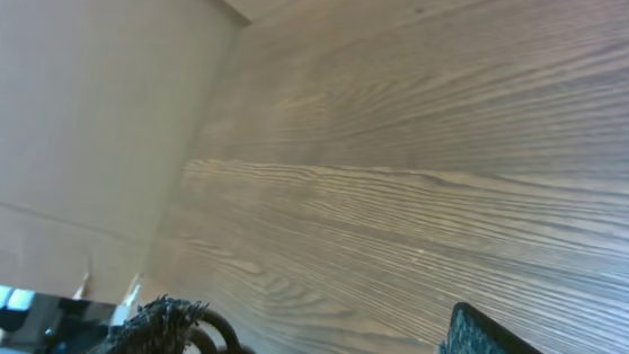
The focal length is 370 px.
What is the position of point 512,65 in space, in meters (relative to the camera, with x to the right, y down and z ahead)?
(0.194, -0.109, 0.355)

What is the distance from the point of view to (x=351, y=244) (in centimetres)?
42.4

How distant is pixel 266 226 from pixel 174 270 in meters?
0.309

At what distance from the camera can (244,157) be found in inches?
27.75

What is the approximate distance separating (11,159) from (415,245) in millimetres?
779

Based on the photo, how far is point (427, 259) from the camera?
346 millimetres

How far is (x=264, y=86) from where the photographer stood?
29.55 inches

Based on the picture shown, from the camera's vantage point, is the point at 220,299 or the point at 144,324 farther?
the point at 220,299

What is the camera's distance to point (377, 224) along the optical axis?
15.98 inches

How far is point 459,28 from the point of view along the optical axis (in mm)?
423

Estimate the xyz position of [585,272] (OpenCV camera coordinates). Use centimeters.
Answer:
(19.3, 6.8, 25.3)

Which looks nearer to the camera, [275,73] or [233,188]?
[233,188]

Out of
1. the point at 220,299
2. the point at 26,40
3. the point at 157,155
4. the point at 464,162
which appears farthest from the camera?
the point at 157,155

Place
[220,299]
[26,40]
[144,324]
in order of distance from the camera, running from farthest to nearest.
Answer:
[26,40]
[220,299]
[144,324]

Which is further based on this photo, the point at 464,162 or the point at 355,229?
the point at 355,229

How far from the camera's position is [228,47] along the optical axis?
3.268 ft

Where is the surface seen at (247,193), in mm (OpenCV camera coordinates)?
(-117, 29, 643)

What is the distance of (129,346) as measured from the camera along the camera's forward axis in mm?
67

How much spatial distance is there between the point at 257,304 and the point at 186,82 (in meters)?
0.637

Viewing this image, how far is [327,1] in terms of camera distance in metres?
0.684

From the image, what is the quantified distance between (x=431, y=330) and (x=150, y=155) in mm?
771

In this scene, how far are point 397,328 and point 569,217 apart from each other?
177 mm

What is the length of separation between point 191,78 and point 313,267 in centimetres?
67.9
